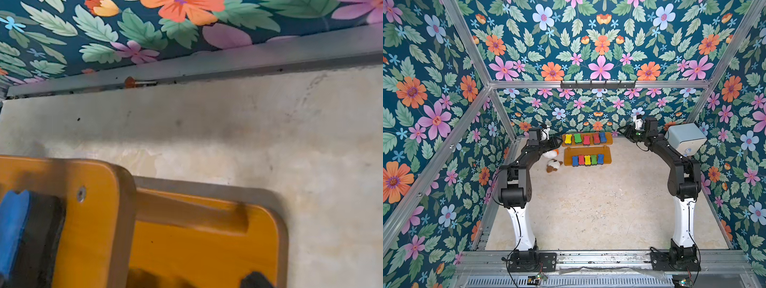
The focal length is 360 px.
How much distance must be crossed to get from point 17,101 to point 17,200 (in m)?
0.513

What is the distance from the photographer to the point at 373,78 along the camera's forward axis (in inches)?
10.10

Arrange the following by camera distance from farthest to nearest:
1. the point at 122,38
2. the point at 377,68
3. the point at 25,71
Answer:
1. the point at 25,71
2. the point at 122,38
3. the point at 377,68

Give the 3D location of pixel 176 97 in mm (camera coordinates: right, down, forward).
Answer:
(-17, -45, 362)

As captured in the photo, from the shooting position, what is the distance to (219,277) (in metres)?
0.289

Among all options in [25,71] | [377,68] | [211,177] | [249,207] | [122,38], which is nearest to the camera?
[377,68]

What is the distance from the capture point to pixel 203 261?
0.299m

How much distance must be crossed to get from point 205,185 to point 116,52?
0.195 meters

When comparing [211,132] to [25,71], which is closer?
[211,132]

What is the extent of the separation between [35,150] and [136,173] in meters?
0.237

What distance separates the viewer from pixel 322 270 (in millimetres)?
253

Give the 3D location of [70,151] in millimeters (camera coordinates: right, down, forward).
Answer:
(-162, 10, 465)

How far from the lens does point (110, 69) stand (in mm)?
464

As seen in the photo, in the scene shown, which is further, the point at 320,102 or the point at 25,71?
the point at 25,71

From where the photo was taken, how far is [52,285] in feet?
0.578

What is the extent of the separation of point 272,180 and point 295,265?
5.2 centimetres

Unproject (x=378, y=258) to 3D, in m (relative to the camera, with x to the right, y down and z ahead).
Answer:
(0.098, 0.056, 0.237)

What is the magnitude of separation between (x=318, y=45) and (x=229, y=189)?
12.4 centimetres

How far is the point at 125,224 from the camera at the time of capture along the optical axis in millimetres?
161

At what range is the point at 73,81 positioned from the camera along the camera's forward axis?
0.525m

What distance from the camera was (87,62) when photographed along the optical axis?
46.9 cm

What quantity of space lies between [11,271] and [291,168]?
19.3cm

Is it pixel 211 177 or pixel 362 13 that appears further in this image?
pixel 211 177
